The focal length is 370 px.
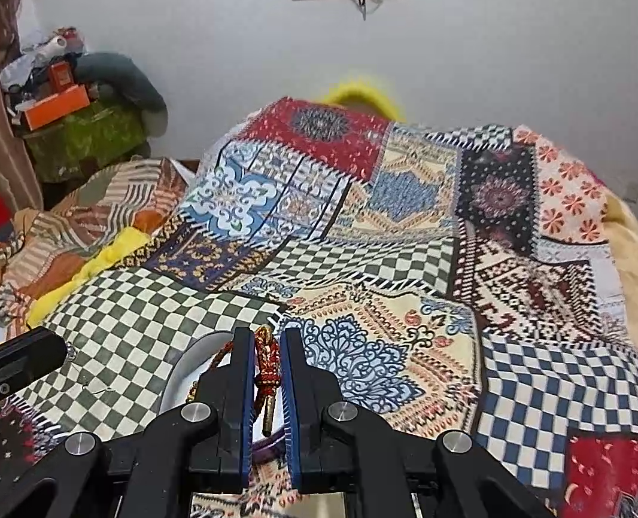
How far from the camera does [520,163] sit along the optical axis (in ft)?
1.851

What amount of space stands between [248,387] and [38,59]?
1.791 m

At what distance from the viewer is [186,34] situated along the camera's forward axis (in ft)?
4.111

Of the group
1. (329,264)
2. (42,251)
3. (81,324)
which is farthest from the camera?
(42,251)

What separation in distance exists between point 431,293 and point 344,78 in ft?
3.763

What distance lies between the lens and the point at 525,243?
481 millimetres

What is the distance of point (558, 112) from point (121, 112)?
1.793m

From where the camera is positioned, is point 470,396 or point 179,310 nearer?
point 470,396

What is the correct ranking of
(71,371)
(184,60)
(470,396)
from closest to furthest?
(470,396), (71,371), (184,60)

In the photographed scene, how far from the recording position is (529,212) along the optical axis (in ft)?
1.644

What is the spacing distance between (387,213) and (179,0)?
1.321 m

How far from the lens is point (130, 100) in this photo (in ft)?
4.534

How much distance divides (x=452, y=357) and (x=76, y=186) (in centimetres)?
168.4

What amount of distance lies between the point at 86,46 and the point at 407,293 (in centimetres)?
187.8

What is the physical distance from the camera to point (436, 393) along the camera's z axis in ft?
0.752

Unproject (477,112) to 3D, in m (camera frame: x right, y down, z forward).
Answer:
(0.596, -0.517, 1.188)

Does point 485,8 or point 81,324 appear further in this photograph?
point 485,8

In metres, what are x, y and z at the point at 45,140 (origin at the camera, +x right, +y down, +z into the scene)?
(-1.154, -0.516, 1.209)

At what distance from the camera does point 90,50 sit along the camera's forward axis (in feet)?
4.436

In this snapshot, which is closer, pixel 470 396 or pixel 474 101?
pixel 470 396

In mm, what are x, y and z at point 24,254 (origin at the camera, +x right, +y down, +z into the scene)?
(-707, -7, 692)

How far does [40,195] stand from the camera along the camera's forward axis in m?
1.411

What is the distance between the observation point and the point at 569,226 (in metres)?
0.475
